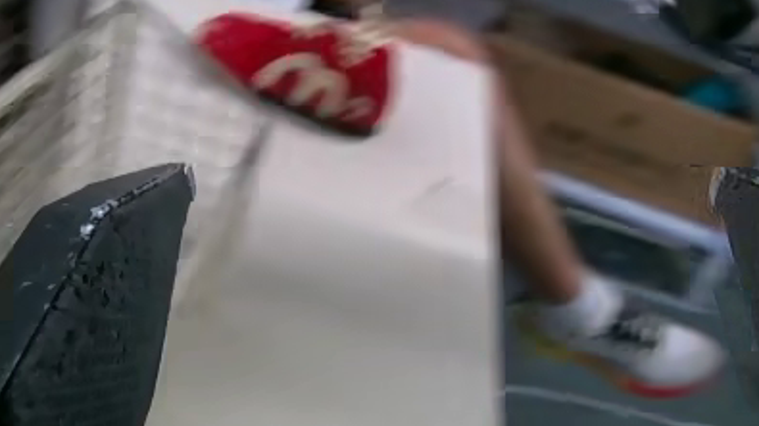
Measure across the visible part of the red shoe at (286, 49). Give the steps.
Real size ≈ 15.7 cm
Edge pixels: (213, 17), (389, 95)
Size in the image = √((389 − 213)² + (95 − 17)²) = 193 px
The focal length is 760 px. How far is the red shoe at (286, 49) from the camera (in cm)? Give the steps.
Distance = focal length × real size ÷ size in the image = 760 × 15.7 ÷ 193 = 61.8 cm
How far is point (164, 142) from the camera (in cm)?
50.6
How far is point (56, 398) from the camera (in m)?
0.06
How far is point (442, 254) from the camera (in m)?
0.49
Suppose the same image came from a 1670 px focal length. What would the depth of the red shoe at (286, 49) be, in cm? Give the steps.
Distance = focal length × real size ÷ size in the image = 1670 × 15.7 ÷ 193 = 135.8 cm
